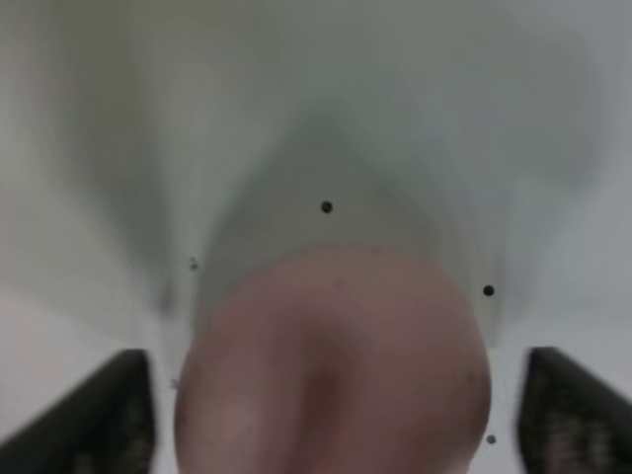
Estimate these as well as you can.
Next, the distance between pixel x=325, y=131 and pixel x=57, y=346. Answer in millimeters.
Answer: 82 mm
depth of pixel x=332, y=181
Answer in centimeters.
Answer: 12.9 cm
